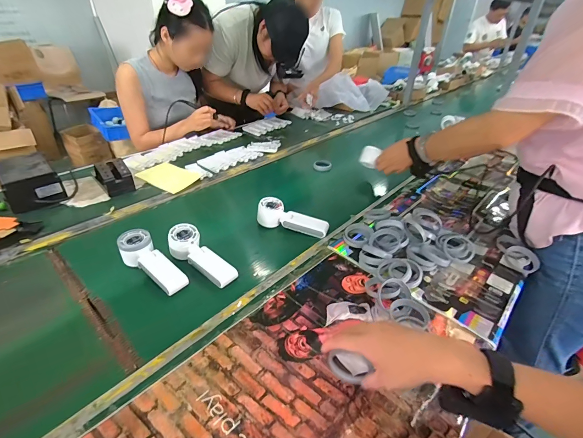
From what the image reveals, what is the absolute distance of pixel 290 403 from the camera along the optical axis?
395 millimetres

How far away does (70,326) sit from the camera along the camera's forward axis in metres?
0.513

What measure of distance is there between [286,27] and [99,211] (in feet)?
2.864

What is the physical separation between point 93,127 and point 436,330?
2803mm

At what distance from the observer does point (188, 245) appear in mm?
609

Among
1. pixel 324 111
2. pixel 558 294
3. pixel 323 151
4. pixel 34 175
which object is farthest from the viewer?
pixel 323 151

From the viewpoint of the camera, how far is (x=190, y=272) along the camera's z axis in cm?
60.2

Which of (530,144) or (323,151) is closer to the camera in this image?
(530,144)

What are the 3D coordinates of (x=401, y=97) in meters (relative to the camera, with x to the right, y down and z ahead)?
(0.580, -0.640, 1.637)

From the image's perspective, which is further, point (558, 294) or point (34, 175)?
point (34, 175)

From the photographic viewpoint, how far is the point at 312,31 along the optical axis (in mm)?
1471

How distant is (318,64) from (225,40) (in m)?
0.522

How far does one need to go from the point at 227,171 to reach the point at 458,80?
186.1 cm

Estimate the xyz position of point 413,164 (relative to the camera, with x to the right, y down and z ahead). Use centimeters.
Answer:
(30.3, -13.5, 77.5)

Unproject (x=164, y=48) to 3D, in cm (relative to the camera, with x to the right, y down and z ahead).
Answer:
(-43.1, -57.8, 105.4)

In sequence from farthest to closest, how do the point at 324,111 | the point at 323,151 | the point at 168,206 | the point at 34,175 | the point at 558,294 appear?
the point at 323,151
the point at 324,111
the point at 168,206
the point at 34,175
the point at 558,294

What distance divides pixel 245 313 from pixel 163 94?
0.970m

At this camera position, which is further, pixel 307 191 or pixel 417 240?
pixel 307 191

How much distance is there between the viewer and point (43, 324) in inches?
20.17

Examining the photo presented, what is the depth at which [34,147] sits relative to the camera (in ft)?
7.466

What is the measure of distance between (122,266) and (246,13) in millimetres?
1054

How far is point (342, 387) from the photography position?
413mm

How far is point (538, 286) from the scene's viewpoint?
651 millimetres
